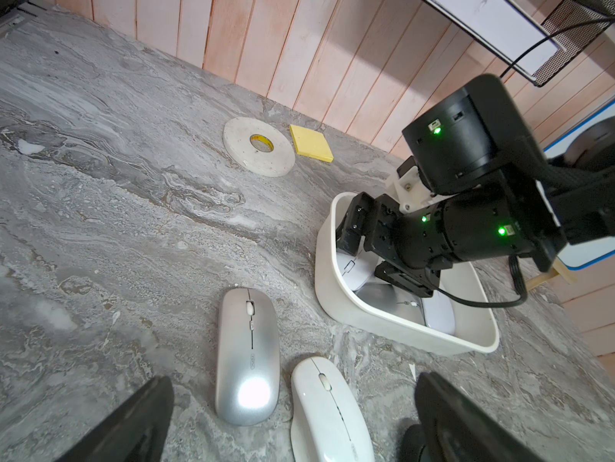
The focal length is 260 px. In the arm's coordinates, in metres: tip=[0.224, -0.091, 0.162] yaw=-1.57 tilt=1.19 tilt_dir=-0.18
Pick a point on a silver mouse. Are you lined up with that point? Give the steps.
Silver mouse: pixel (248, 357)
Going straight down, the gripper lands at: (215, 425)
Gap right in the picture: about 0.014 m
Gap up in the picture: about 0.043 m
Picture right, in the arm's axes = (cos(yaw), sin(yaw)) = (cos(-1.57), sin(-1.57)) = (0.001, -1.000)
Picture up, in the arm's axes = (-sin(yaw), cos(yaw)) = (1.000, 0.001)
Move = gap right * picture right + gap up * picture up = 0.014 * (0.001, -1.000) + 0.043 * (1.000, 0.001) = (0.043, -0.014) m
Target = tip + move = (0.224, -0.091) + (0.043, -0.014) = (0.267, -0.105) m
Length of the move = sqrt(0.043^2 + (-0.014)^2) = 0.045 m
Lined up (within 0.02 m)? 0.045 >= 0.02, so no
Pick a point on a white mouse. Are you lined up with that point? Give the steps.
White mouse: pixel (330, 435)
Going straight down, the gripper lands at: (215, 425)
Gap right in the picture: about 0.084 m
Gap up in the picture: about -0.006 m
Picture right, in the arm's axes = (cos(yaw), sin(yaw)) = (cos(-1.57), sin(-1.57)) = (0.001, -1.000)
Picture up, in the arm's axes = (-sin(yaw), cos(yaw)) = (1.000, 0.001)
Move = gap right * picture right + gap up * picture up = 0.084 * (0.001, -1.000) + (-0.006) * (1.000, 0.001) = (-0.006, -0.084) m
Target = tip + move = (0.224, -0.091) + (-0.006, -0.084) = (0.218, -0.175) m
Length of the move = sqrt((-0.006)^2 + (-0.084)^2) = 0.084 m
Lined up (within 0.02 m)? 0.084 >= 0.02, so no
